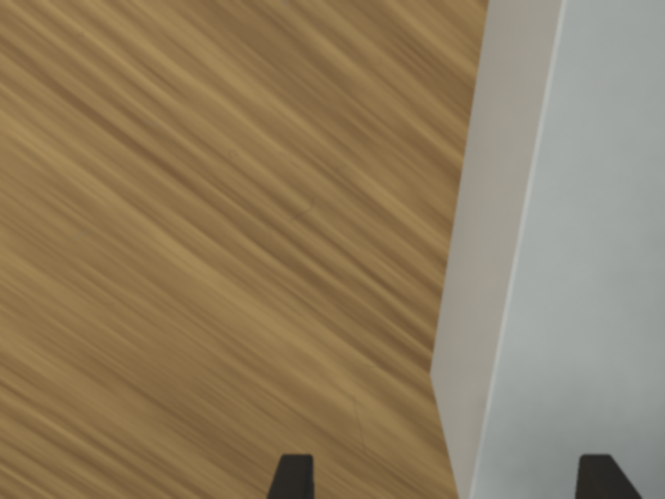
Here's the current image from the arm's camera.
> From where this photo was taken, how far away is the spot at (x=89, y=72) in cm? Tell me briefly.
Estimated at 20.9 centimeters.
> Let me check the distance from the spot at (x=453, y=164) to the box at (x=632, y=248). (in cm) Tell me briefly.
Around 8.7 centimeters.
> At what distance from the camera does the box at (x=632, y=248) appear in cm? Tell me briefly.
The camera is 13.3 centimeters from the box at (x=632, y=248).
> How far from the camera would you say the spot at (x=453, y=164) is in cm? Tell me briefly.
Estimated at 21.1 centimeters.
> I'm wondering how far the spot at (x=200, y=273) is from the spot at (x=265, y=394). (in cm) Tell me briefly.
Estimated: 5.2 centimeters.
> distance from the spot at (x=89, y=72) to the spot at (x=660, y=279) in cm? Tell me briefly.
About 18.2 centimeters.
